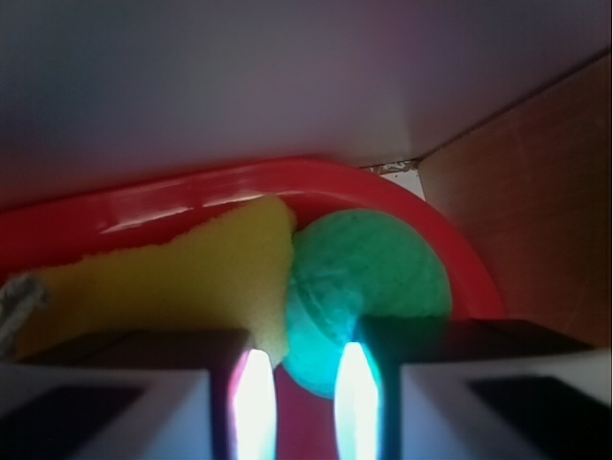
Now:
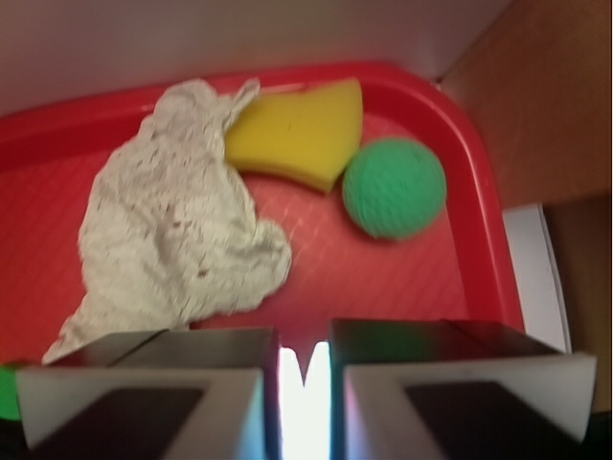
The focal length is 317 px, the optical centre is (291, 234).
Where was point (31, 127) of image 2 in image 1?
out of view
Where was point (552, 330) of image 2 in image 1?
out of view
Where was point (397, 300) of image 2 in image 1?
out of view
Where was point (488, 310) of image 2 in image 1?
out of view
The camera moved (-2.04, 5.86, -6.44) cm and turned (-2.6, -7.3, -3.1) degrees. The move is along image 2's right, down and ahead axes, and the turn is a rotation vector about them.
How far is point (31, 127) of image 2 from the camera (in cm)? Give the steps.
Match in image 1: out of view, so can't triangulate
Estimated depth ≈ 12.9 cm
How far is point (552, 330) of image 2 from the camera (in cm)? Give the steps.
Match in image 1: out of view, so can't triangulate
Estimated depth ≈ 15.6 cm
